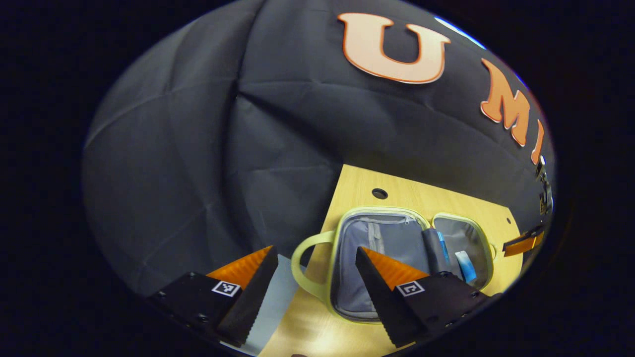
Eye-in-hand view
**Question:** How far does the spot at (284, 295) lie from the point of view of this shot?
A. 0.659m B. 0.414m
**Answer:** A. 0.659m

**Question:** Is the spot at (236, 143) nearer the camera than the spot at (396, 251), or is it the reverse?
A. the spot at (396, 251) B. the spot at (236, 143)
**Answer:** A. the spot at (396, 251)

**Question:** Compare the depth of the spot at (446, 134) and the spot at (377, 168). Which is farther?
A. the spot at (446, 134) B. the spot at (377, 168)
**Answer:** B. the spot at (377, 168)

**Question:** Which one is closer to the lens, the spot at (444, 158) or the spot at (422, 178), in this image?
A. the spot at (422, 178) B. the spot at (444, 158)
**Answer:** B. the spot at (444, 158)

**Question:** distance from the spot at (396, 251) to the spot at (444, 158)?
A. 0.629m B. 0.289m C. 0.427m
**Answer:** C. 0.427m

**Question:** Can you estimate how far the spot at (377, 168) is from the spot at (422, 178)?
A. 0.125m B. 0.077m C. 0.201m D. 0.048m
**Answer:** C. 0.201m

**Question:** how far apart the spot at (446, 134) and the spot at (284, 295)
A. 1.131m B. 0.701m
**Answer:** A. 1.131m

